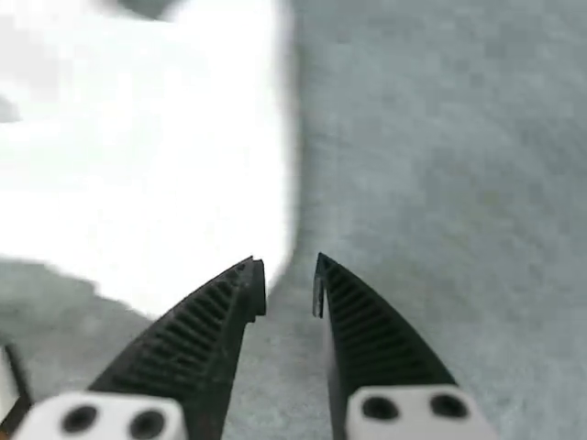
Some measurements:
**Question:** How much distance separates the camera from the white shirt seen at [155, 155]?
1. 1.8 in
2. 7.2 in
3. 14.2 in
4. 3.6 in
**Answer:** 2. 7.2 in

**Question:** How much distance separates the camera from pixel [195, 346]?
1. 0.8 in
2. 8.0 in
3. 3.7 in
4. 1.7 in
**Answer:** 3. 3.7 in

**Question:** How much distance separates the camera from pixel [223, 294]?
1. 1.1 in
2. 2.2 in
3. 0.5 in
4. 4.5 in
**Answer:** 4. 4.5 in

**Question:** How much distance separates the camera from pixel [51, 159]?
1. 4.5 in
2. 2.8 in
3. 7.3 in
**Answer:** 3. 7.3 in

